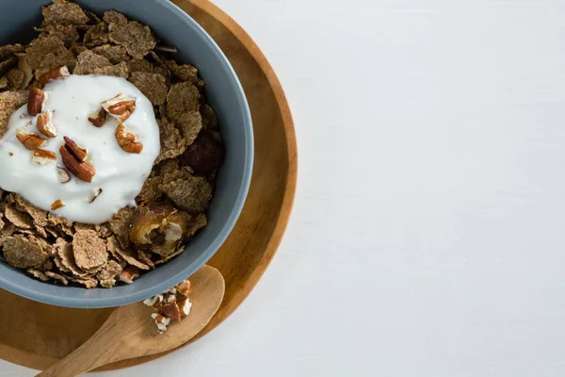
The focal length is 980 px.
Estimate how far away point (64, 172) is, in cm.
39.5
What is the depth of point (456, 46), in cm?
46.8
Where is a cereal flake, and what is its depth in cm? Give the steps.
Pixel: (189, 193)
Opposite edges: (161, 187), (211, 198)
Span in the image = √((211 - 161)² + (198 - 187)²) = 51 px
Actual span ≈ 2.1 cm
Distance = focal length · actual span / span in the image = 980 · 2.1 / 51 = 40.4 cm
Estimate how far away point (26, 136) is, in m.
0.393
